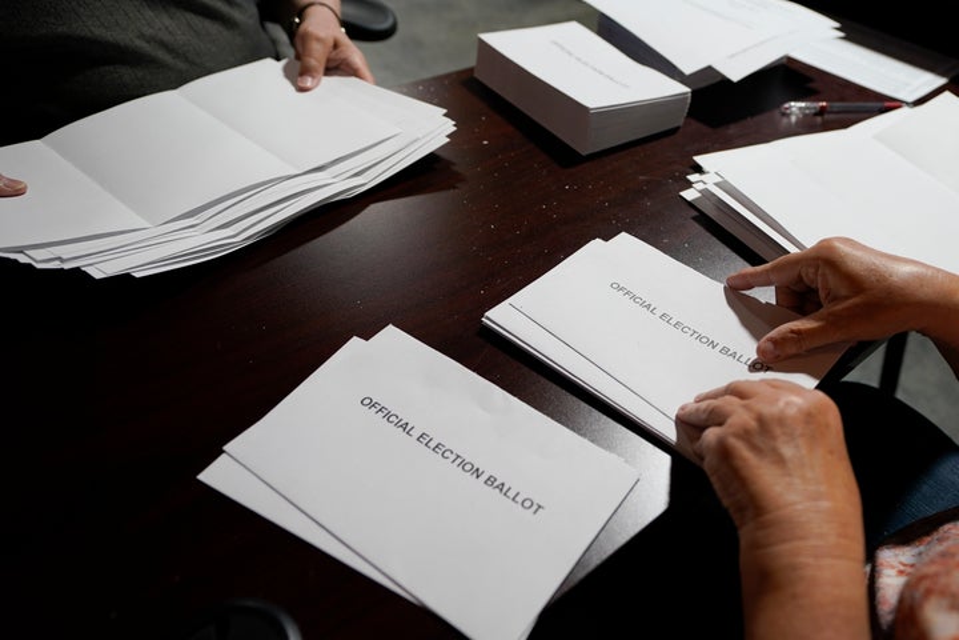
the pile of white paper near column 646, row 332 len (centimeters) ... 22
